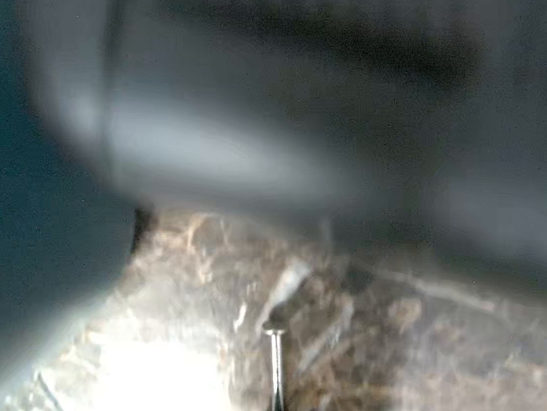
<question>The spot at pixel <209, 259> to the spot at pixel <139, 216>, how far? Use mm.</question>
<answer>22</answer>
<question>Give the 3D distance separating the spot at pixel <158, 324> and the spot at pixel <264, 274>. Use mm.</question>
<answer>34</answer>
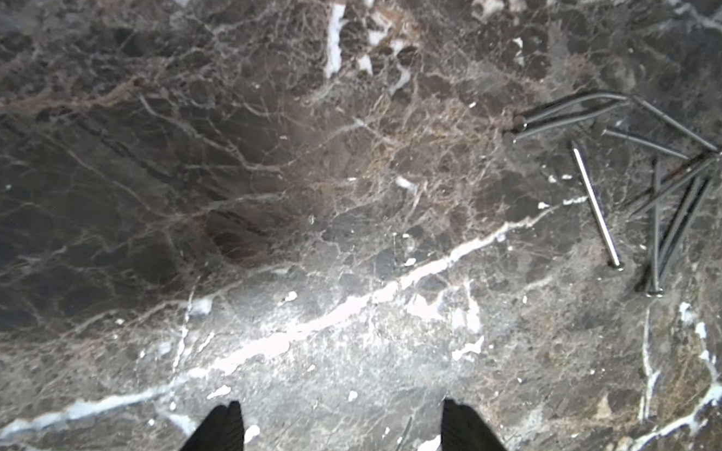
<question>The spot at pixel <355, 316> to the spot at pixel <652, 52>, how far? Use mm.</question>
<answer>202</answer>
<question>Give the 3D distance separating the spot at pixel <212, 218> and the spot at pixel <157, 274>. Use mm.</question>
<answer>27</answer>
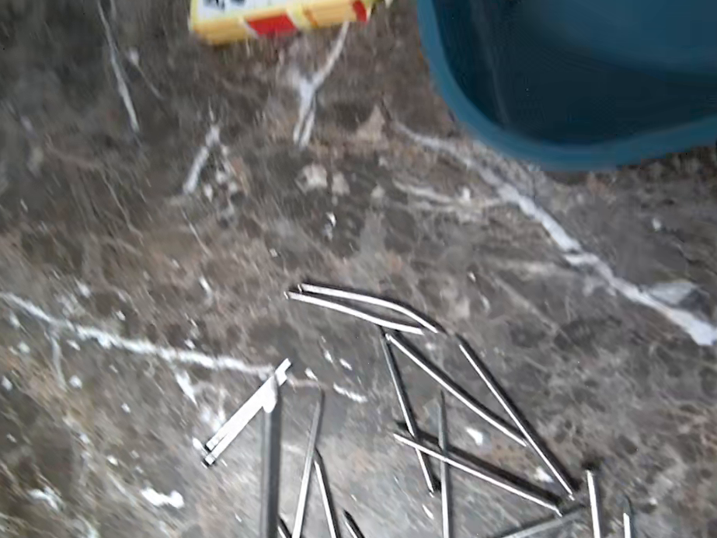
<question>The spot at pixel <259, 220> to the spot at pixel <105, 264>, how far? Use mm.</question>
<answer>113</answer>
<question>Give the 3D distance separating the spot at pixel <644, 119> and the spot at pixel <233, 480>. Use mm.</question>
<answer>242</answer>
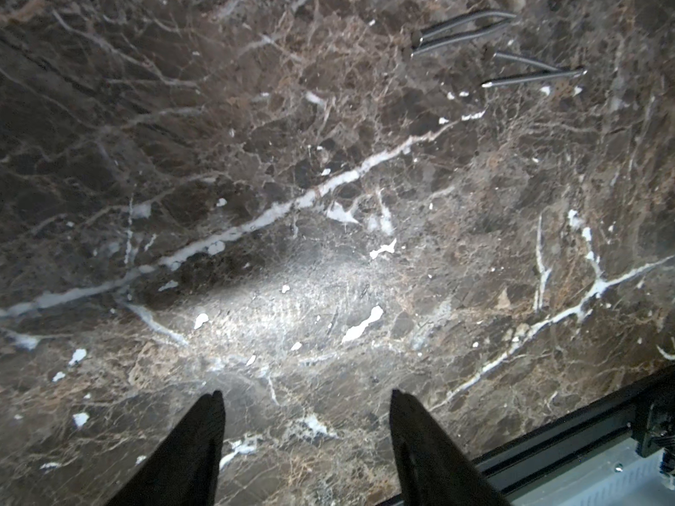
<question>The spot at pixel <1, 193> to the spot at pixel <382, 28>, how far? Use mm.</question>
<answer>181</answer>
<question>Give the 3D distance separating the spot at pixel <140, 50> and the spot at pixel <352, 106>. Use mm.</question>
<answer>96</answer>
